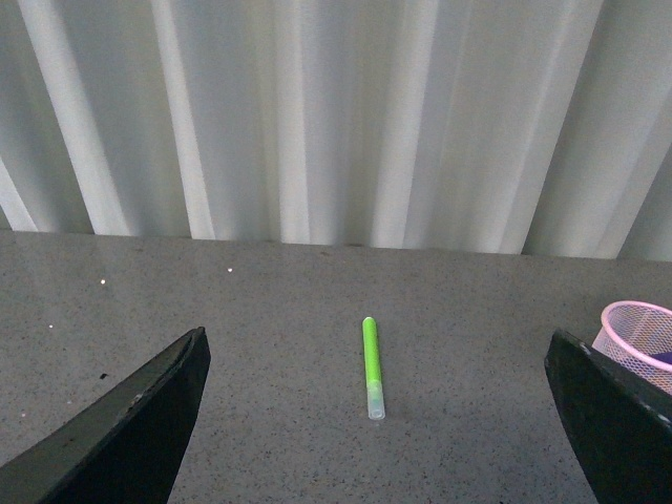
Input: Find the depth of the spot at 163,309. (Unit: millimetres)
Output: About 521 millimetres.
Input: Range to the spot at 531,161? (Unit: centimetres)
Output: It's 58.3 centimetres away.
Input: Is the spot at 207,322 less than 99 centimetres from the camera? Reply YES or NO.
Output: YES
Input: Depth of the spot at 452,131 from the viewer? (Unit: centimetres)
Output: Its depth is about 60.3 centimetres.
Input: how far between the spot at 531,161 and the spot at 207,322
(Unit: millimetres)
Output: It's about 486 millimetres.
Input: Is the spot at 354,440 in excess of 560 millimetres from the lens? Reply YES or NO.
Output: NO
